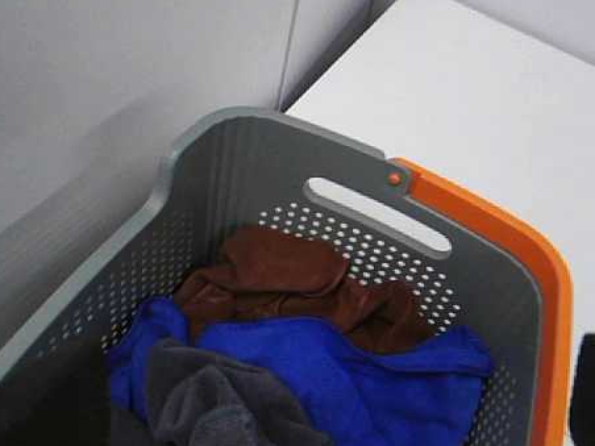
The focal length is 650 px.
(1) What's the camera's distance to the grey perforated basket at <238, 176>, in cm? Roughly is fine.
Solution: In this image, the depth of the grey perforated basket at <238, 176> is roughly 48 cm.
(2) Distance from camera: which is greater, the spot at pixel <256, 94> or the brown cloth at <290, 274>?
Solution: Between the spot at pixel <256, 94> and the brown cloth at <290, 274>, the more distant from the lens is the spot at pixel <256, 94>.
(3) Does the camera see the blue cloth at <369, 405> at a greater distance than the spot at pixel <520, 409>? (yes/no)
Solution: Yes.
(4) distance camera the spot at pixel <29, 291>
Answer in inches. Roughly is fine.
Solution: The camera sees the spot at pixel <29, 291> at a depth of 21 in.
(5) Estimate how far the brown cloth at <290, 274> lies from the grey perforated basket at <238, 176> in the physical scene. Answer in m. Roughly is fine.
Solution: Measured in 3D, the distance from the grey perforated basket at <238, 176> to the brown cloth at <290, 274> is 0.08 m.
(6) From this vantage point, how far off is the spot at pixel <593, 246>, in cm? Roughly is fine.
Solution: Measured from the camera, the spot at pixel <593, 246> is 70 cm away.
